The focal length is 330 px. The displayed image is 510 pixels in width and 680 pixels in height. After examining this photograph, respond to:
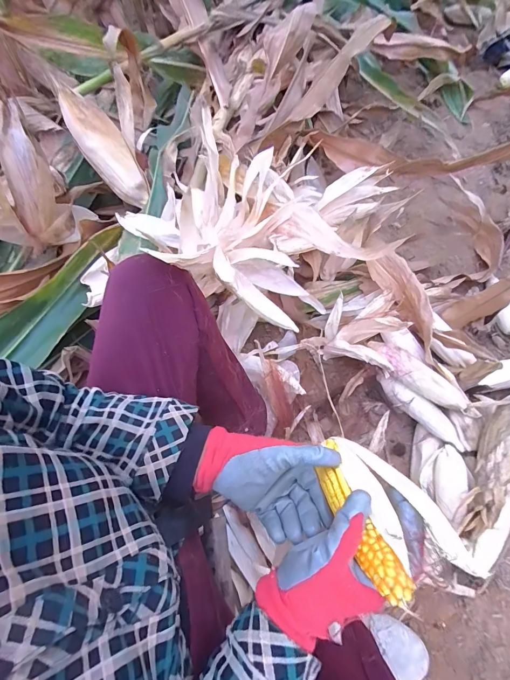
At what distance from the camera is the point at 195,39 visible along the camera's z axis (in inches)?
37.93

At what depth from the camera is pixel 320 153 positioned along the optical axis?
43.43 inches

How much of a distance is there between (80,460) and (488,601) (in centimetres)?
70.7

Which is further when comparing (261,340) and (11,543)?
(261,340)

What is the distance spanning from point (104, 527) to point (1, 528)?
7.4cm

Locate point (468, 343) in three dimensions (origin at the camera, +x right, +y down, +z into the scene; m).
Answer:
(0.424, 0.007, 0.659)

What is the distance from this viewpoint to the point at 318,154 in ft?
3.61

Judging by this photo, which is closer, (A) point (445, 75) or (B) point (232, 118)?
(B) point (232, 118)

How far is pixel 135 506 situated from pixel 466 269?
3.471 ft

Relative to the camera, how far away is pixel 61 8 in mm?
1137

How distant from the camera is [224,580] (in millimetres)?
476

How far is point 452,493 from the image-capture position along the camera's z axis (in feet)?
1.93

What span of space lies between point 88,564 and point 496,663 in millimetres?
677

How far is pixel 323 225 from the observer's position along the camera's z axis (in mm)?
492

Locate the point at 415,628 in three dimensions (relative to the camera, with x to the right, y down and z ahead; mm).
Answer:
(284, 509, 585)

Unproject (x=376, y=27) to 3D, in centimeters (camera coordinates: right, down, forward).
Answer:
(26.5, -68.4, 72.7)

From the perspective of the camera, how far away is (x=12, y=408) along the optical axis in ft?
0.96

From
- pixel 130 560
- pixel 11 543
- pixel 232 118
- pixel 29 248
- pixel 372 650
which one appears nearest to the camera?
pixel 11 543

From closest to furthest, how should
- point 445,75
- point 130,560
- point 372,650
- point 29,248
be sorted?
point 130,560
point 372,650
point 29,248
point 445,75

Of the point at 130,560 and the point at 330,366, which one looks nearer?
the point at 130,560

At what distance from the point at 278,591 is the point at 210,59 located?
129.0cm

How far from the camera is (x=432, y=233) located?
1019 mm

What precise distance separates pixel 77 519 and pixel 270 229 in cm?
43.9
